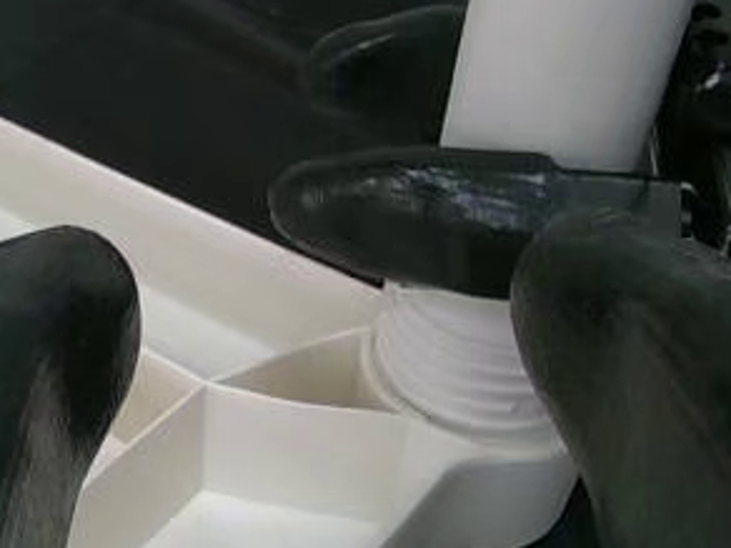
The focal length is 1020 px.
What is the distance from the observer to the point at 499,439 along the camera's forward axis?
0.22 meters

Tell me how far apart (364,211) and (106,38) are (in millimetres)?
302

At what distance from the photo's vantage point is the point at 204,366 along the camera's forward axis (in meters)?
0.26

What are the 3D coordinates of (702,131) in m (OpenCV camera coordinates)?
(0.057, -0.025, 0.181)

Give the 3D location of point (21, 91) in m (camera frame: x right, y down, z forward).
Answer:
(-0.139, -0.073, 0.395)

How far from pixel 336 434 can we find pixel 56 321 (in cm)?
15.0

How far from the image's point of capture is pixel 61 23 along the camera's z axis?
44.6cm

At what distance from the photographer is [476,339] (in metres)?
0.20

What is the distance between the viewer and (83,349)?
81mm

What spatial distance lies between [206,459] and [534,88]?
0.11 meters

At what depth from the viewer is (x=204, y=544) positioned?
0.22 metres

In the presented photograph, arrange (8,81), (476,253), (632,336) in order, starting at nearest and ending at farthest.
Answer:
1. (632,336)
2. (476,253)
3. (8,81)

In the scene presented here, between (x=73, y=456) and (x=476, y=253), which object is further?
(x=476, y=253)

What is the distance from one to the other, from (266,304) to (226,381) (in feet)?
0.12

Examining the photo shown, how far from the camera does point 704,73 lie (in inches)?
7.12

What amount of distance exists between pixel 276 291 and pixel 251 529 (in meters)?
0.06

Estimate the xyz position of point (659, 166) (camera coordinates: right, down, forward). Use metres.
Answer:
(0.052, -0.019, 0.188)

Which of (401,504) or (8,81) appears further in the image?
(8,81)

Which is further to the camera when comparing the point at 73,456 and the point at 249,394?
the point at 249,394

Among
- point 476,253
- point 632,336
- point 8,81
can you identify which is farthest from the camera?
point 8,81

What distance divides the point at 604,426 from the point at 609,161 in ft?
0.32

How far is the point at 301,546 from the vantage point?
0.740 feet

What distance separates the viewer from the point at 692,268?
0.08m
